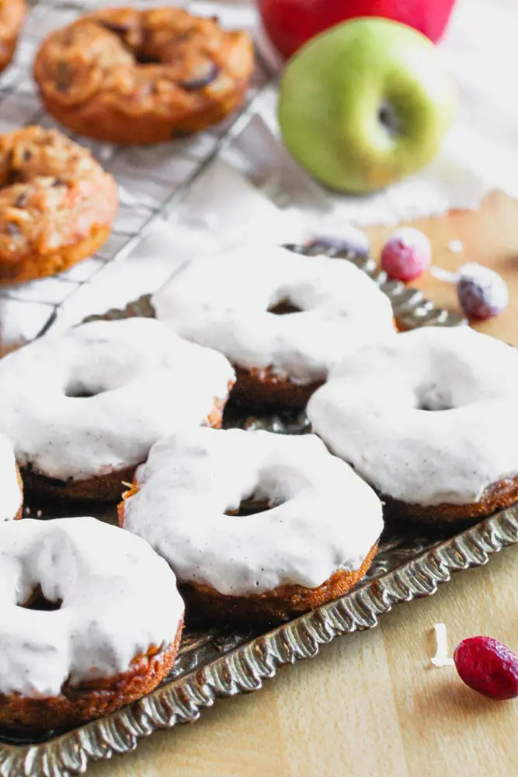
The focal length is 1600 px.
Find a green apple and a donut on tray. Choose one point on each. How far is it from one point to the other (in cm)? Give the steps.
Green apple: pixel (366, 103), depth ≈ 68.9 cm
Donut on tray: pixel (254, 521), depth ≈ 47.3 cm
Difference across the image ≈ 16.8 cm
Depth difference = 68.9 - 47.3 = 21.6 cm
Straight-line distance = √(difference across the image² + depth difference²) = √(16.8² + 21.6²) = 27.4 cm
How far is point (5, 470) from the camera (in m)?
0.492
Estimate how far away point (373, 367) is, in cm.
53.1
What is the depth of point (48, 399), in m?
0.518
